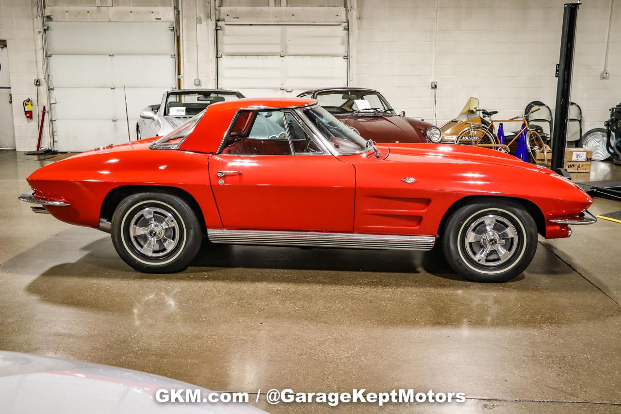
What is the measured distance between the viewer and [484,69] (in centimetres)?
1296

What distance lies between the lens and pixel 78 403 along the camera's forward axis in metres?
1.34

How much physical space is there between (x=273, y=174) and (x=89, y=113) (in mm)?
11003

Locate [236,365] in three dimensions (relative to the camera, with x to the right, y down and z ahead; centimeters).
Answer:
(-40, 85, 287)

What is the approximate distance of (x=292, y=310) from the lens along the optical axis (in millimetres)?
3602

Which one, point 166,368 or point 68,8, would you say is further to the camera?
point 68,8

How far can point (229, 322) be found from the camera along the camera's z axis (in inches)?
134

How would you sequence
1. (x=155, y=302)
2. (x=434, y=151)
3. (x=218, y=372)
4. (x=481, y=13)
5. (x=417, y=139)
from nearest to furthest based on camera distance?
(x=218, y=372), (x=155, y=302), (x=434, y=151), (x=417, y=139), (x=481, y=13)

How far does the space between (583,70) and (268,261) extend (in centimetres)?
1142

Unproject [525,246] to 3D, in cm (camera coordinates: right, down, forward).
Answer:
(161, 30, 400)

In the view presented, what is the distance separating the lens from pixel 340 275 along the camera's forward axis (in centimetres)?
430

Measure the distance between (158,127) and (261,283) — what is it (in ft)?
15.4

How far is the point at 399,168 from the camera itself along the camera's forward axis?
13.3ft

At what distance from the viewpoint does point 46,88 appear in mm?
13359

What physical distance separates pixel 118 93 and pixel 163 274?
10372 mm

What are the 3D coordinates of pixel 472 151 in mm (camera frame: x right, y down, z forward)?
(1423, -485, 4699)

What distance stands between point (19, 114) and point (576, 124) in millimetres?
13792

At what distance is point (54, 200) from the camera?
14.0 feet

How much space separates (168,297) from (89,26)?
11.5 m

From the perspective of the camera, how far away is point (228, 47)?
1309 cm

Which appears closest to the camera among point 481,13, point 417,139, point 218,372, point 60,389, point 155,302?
point 60,389

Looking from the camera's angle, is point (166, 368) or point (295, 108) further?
point (295, 108)

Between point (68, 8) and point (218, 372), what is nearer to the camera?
point (218, 372)
